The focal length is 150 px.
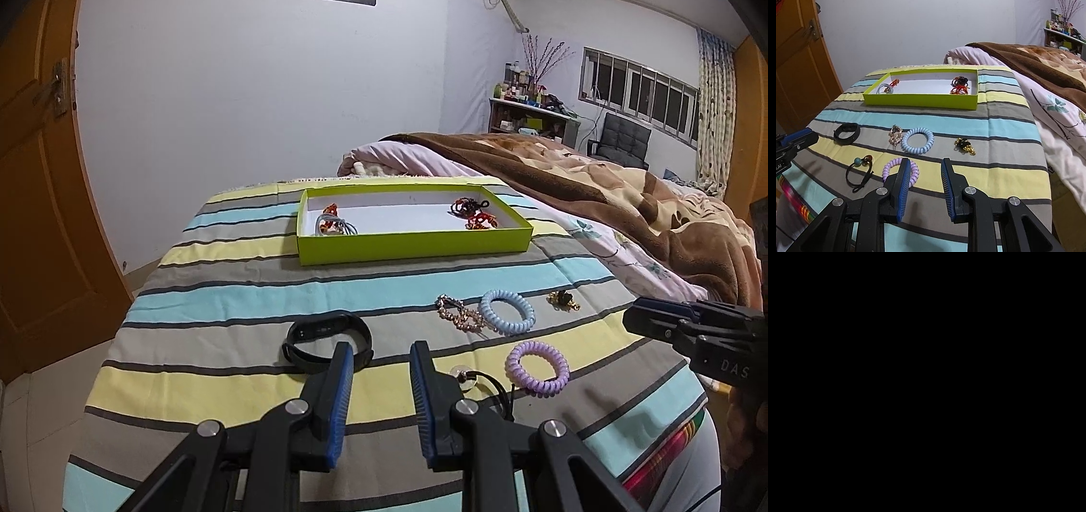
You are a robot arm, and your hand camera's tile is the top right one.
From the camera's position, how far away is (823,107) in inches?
40.92

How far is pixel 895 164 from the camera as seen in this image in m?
0.21

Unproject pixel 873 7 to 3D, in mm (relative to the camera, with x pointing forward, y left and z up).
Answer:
(896, 488, 1039)

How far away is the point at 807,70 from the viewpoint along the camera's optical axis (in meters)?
0.80

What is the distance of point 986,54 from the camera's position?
0.59 meters

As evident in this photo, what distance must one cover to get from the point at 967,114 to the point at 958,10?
4.537 feet

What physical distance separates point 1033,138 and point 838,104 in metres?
0.51

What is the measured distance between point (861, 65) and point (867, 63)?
0.07 meters

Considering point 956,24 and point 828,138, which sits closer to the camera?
point 828,138

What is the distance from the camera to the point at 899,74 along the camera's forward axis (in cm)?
44.0

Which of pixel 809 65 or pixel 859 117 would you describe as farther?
pixel 809 65

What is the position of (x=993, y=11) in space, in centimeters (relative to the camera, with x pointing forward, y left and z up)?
(112.8, -69.6, 124.1)

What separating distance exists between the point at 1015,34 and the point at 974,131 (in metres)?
1.87

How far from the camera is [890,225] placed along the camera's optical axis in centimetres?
13.8

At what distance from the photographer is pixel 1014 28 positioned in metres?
1.29

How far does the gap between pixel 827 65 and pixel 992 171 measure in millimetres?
1193

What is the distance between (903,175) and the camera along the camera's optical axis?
94mm

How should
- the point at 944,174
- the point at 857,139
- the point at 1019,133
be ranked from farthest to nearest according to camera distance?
1. the point at 857,139
2. the point at 1019,133
3. the point at 944,174

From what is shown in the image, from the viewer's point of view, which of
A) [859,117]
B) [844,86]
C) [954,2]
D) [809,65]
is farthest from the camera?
[844,86]

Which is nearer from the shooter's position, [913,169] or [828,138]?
[913,169]

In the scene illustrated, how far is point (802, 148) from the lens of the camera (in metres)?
0.14

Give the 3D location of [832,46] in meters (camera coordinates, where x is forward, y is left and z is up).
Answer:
(1.000, 0.912, 0.750)

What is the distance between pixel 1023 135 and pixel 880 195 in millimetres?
231
